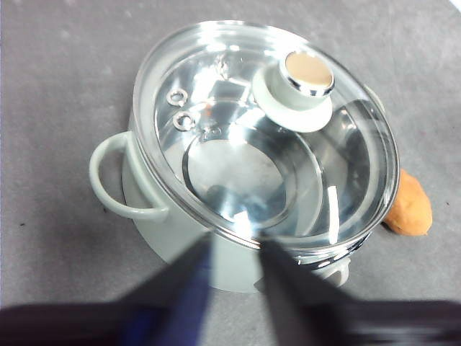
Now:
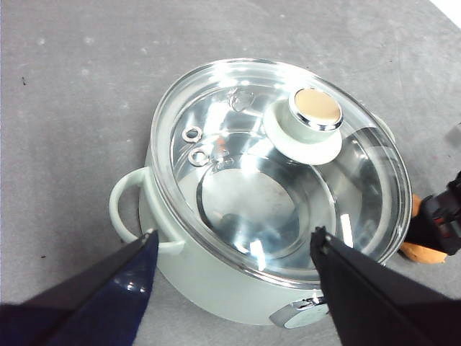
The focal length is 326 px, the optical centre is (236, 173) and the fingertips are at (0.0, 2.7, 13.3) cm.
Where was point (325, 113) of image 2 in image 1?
[316, 78]
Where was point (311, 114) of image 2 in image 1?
[303, 79]
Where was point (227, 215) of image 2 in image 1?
[214, 186]
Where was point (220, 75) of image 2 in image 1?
[208, 38]
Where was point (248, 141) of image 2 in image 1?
[236, 111]
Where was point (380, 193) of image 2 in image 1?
[368, 164]
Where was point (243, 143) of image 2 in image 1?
[231, 112]
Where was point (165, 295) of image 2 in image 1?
[149, 263]
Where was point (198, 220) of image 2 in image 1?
[184, 188]
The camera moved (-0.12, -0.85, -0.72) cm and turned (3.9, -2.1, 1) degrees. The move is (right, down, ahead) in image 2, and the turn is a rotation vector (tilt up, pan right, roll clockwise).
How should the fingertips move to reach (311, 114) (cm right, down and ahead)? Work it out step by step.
Match in image 1: (303, 79)
Lens distortion: small
Without the rotation = (303, 79) rotated by (-3.9, 2.1, -1) degrees = (313, 101)
Parallax in y = 101 - 114 = -13 px
Pixels from centre = 101 - 173 = -72 px
Depth = (focal length * move down - pixels from centre * move ahead) / parallax = (326 * (-0.85) - (-72) * (-0.72)) / (-13) = (-277.1 - 51.84) / (-13) = -328.94 / (-13) = 25.3 cm
Right of the camera = (x - centre x) * depth / focal length = (311 - 236) * 25.3 / 326 = 5.8 cm
Down from the camera = (y - centre y) * depth / focal length = (114 - 173) * 25.3 / 326 = -4.6 cm
Offset = (right, down, depth) - fingertips = (5.8, -4.6, 25.3) - (0.0, 2.7, 13.3) = (5.8, -7.3, 12.0) cm
Between the fingers? no
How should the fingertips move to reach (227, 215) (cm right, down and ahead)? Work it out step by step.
Match in image 1: (214, 186)
Lens distortion: small
Without the rotation = (214, 186) rotated by (-3.9, 2.1, -1) degrees = (226, 209)
Parallax in y = 209 - 215 = -6 px, too small to triangulate
Depth by eye: about 38.2 cm
Right of the camera = (x - centre x) * depth / focal length = (227 - 236) * 38.2 / 326 = -1.1 cm
Down from the camera = (y - centre y) * depth / focal length = (215 - 173) * 38.2 / 326 = 4.9 cm
Offset = (right, down, depth) - fingertips = (-1.1, 4.9, 38.2) - (0.0, 2.7, 13.3) = (-1.1, 2.2, 24.9) cm
Between the fingers? no
